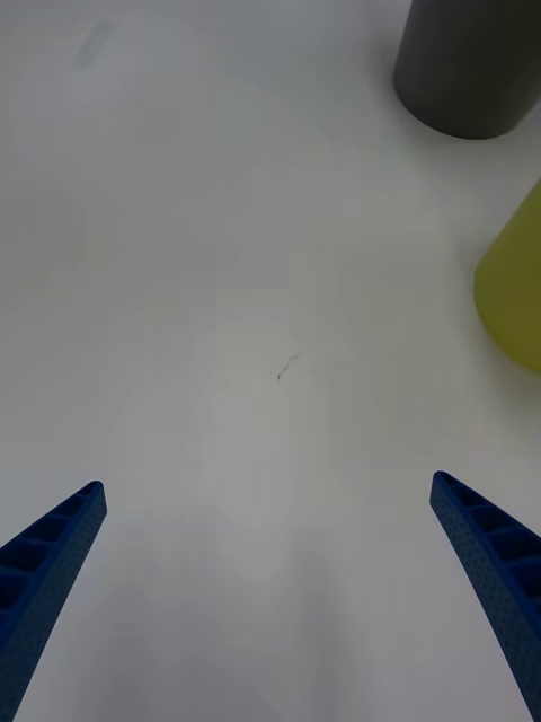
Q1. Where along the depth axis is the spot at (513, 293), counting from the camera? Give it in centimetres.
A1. 35.1 cm

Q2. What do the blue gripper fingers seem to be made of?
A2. They seem to be made of plastic or a rubbery material.

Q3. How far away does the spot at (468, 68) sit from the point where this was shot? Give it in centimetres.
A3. 42.6 cm

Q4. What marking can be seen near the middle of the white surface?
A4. There is a thin, dark, slanted scratch or pen-like mark.

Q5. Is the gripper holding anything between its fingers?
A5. No, there is nothing between the fingers but the bare surface.

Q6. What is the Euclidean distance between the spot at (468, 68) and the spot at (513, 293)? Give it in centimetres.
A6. 24.3 cm

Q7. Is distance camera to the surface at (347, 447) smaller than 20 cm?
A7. no

